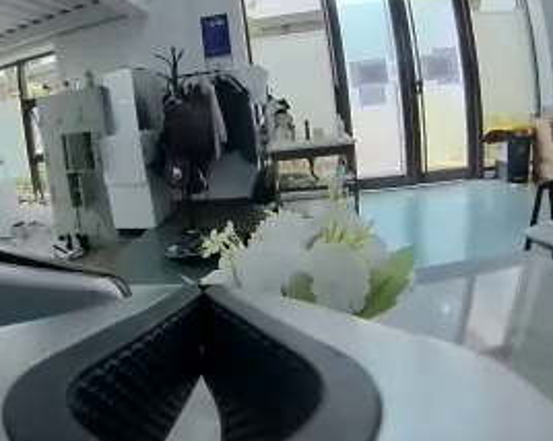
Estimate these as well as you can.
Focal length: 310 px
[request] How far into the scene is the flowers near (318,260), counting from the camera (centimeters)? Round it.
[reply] 20 cm
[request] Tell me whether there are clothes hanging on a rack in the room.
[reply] Yes, several garments are hanging on a rack near the back wall.
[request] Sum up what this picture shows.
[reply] The picture shows a robot gripper close to white artificial-looking flowers in a bright room with a clothes rack and glass doors.
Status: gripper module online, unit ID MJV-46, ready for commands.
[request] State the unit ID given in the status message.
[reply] The unit ID is MJV-46.
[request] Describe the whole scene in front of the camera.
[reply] A dark gripper with ridged inner surfaces is in the foreground over a pale surface, with a bunch of white flowers and green leaves just beyond it. Behind that is a bright room with a clothes rack, light-coloured cabinets and a table with items on it. Tall glass doors with dark frames let in daylight at the back.
